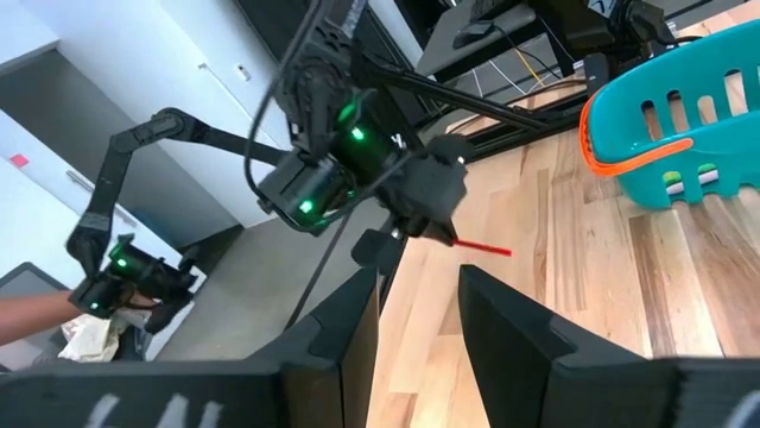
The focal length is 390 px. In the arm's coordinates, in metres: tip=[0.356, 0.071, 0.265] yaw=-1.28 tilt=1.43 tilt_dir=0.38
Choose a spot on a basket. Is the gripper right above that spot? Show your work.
Basket: at (682, 162)
Spot straight below the gripper: below the image
Offset right in the image ~ 0.187 m
Offset up in the image ~ 0.241 m
Image right, in the arm's axes = (cos(yaw), sin(yaw)) = (cos(-1.28), sin(-1.28)) = (0.287, -0.958)
Image up, in the arm's axes = (-sin(yaw), cos(yaw)) = (0.958, 0.287)
Move = offset right * image right + offset up * image up = 0.187 * (0.287, -0.958) + 0.241 * (0.958, 0.287) = (0.285, -0.110) m
Target = tip + move = (0.356, 0.071) + (0.285, -0.110) = (0.641, -0.039) m
Length of the move = sqrt(0.285**2 + (-0.110)**2) = 0.305 m
Lined up (within 0.02 m)? 0.305 >= 0.02, so no
